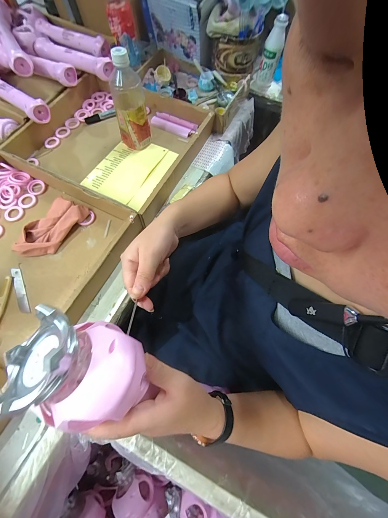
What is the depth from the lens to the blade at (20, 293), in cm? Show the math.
Edges: (15, 268), (25, 313)
Actual size parallel to the image plane ≈ 8.7 cm
Size in pixels = √((25 - 15)² + (313 - 268)²) = 46 px
Focal length ≈ 220 px
Distance from the camera = focal length · actual size / size in pixels = 220 · 8.7 / 46 = 41.6 cm
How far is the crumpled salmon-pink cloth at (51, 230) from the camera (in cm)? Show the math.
Edges: (73, 202), (24, 255)
Actual size parallel to the image plane ≈ 14.8 cm
Size in pixels = √((73 - 24)² + (255 - 202)²) = 72 px
Distance from the camera = focal length · actual size / size in pixels = 220 · 14.8 / 72 = 45.2 cm
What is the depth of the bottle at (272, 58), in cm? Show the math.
Edges: (284, 13), (259, 92)
Actual size parallel to the image plane ≈ 22.8 cm
Size in pixels = √((284 - 259)² + (92 - 13)²) = 83 px
Distance from the camera = focal length · actual size / size in pixels = 220 · 22.8 / 83 = 60.4 cm
